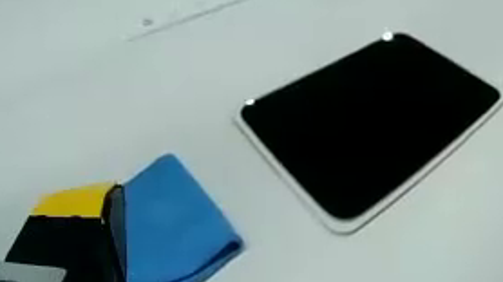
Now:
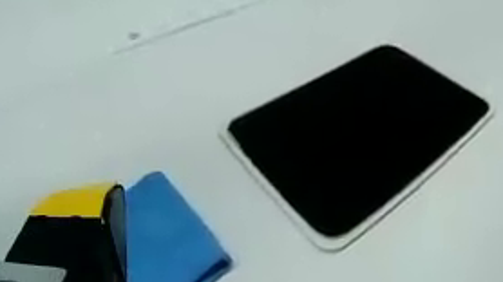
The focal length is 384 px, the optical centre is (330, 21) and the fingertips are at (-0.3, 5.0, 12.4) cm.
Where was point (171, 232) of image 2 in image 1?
[181, 215]
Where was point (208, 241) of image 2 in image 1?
[219, 223]
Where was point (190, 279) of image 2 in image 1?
[201, 261]
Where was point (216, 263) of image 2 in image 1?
[227, 245]
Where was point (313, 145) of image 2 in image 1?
[326, 129]
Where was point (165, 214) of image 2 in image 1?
[176, 196]
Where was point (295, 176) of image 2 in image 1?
[308, 159]
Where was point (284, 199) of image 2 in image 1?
[297, 182]
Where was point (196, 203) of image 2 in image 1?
[207, 185]
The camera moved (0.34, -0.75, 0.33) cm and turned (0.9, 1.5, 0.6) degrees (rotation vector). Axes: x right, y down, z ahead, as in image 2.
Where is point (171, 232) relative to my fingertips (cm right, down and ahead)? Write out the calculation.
Match in image 1: (181, 215)
Lens distortion: too large to triangulate
Depth by eye ≈ 23.3 cm
Right of the camera ≈ -11.6 cm
Down from the camera ≈ 15.5 cm
From the fingertips = (right, down, depth) - fingertips = (-11.6, 15.5, 23.3) - (-0.3, 5.0, 12.4) = (-11.3, 10.5, 10.9) cm
Between the fingers? no
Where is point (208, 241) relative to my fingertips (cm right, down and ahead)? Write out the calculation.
Match in image 1: (219, 223)
Lens distortion: too large to triangulate
Depth by eye ≈ 23.1 cm
Right of the camera ≈ -8.6 cm
Down from the camera ≈ 15.7 cm
From the fingertips = (right, down, depth) - fingertips = (-8.6, 15.7, 23.1) - (-0.3, 5.0, 12.4) = (-8.3, 10.7, 10.7) cm
Between the fingers? no
